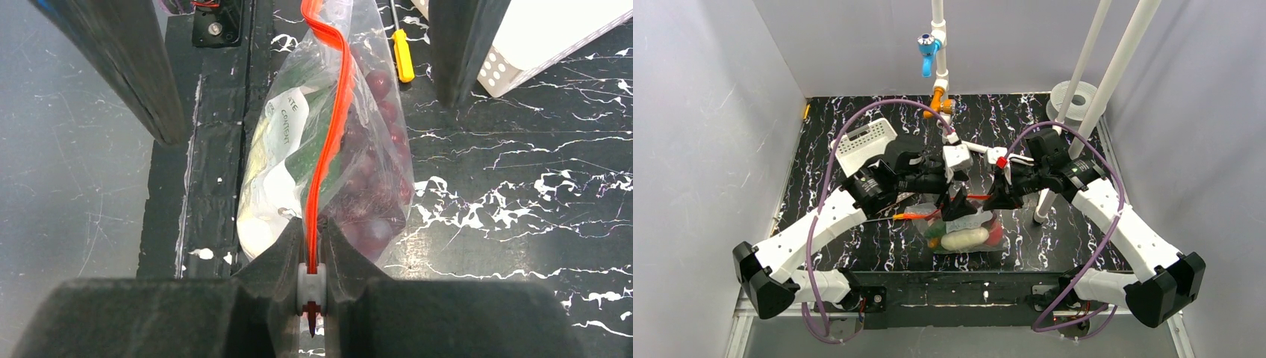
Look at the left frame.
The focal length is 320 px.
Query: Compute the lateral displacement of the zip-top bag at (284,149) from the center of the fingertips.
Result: Left 0.015 m
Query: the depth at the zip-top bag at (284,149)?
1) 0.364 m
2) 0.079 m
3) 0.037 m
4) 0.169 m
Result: 4)
